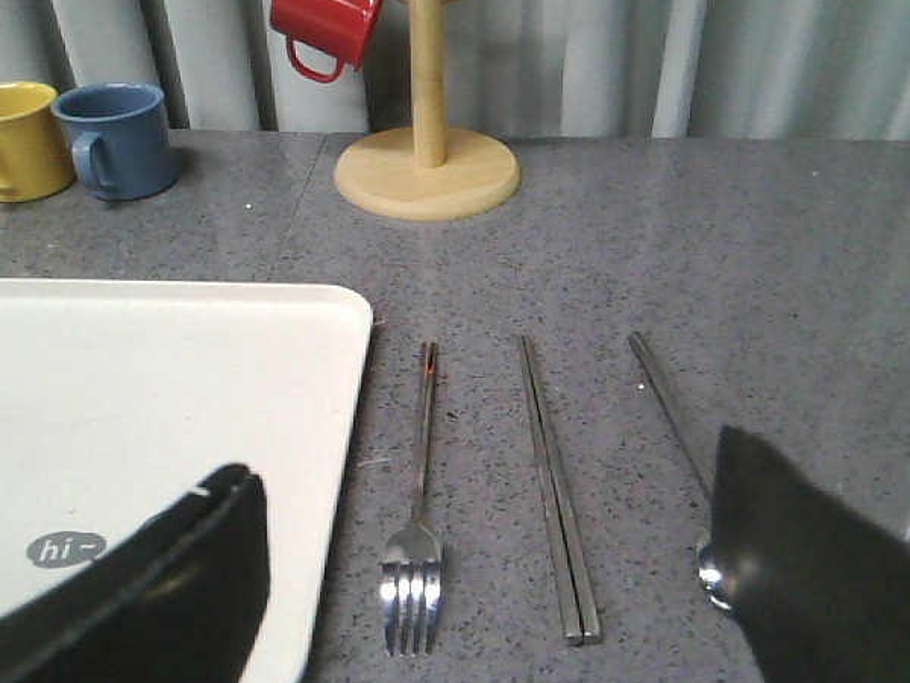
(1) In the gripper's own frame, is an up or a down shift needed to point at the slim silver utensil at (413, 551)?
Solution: It's down in the gripper's frame.
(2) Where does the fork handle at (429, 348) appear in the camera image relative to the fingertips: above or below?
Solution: In the camera image, the fork handle at (429, 348) is above the fingertips.
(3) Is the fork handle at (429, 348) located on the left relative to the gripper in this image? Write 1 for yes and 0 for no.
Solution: 1
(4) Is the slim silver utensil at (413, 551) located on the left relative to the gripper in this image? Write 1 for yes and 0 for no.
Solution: 1
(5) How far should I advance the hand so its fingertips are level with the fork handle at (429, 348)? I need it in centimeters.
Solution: Close to 29.7 centimeters.
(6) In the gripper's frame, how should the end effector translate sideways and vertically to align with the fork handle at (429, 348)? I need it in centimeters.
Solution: You'd move 3.4 centimeters left and 10.2 centimeters down.
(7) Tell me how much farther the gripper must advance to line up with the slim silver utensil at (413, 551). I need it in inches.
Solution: Around 6.1 inches forward.
